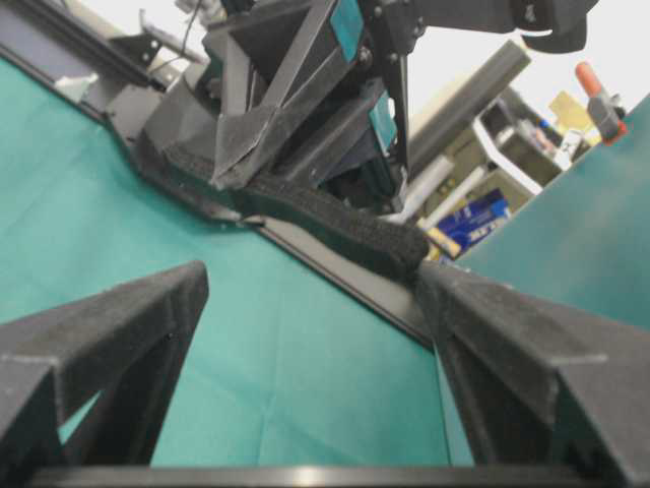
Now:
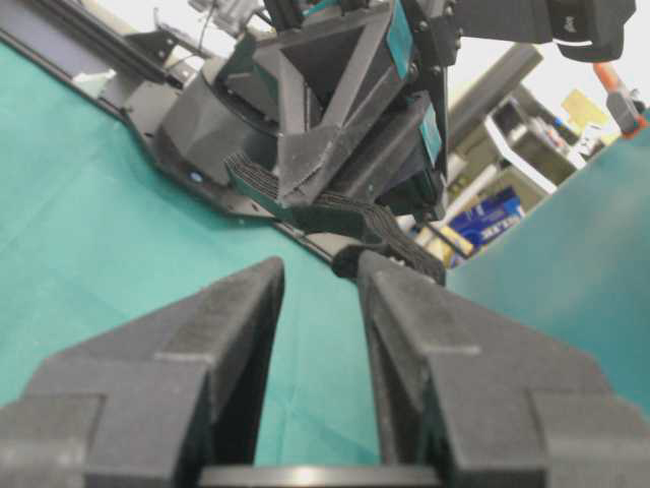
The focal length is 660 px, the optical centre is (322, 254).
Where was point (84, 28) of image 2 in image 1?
[68, 31]
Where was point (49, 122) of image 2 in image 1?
[30, 127]
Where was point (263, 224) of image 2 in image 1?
[246, 228]
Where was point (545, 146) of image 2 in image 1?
[532, 149]
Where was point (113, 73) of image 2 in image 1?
[95, 77]
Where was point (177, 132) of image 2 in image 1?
[159, 136]
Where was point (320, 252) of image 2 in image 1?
[303, 257]
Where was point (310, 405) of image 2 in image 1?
[289, 411]
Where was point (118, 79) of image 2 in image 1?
[101, 83]
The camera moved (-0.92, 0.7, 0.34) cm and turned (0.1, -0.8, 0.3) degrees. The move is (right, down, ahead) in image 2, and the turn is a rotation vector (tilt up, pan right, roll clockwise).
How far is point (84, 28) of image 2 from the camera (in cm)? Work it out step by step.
In image 1: (68, 31)
Lens distortion: small
Without the rotation = (68, 31) rotated by (-0.1, 0.8, -0.3) degrees = (78, 35)
Parallax in y = 35 - 28 = 7 px, too small to triangulate
Estimated depth ~ 82.1 cm
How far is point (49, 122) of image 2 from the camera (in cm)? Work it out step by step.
In image 1: (30, 127)
Lens distortion: small
Without the rotation = (30, 127) rotated by (-0.1, 0.8, -0.3) degrees = (40, 130)
Parallax in x = 40 - 49 = -9 px, too small to triangulate
Estimated depth ~ 61.7 cm
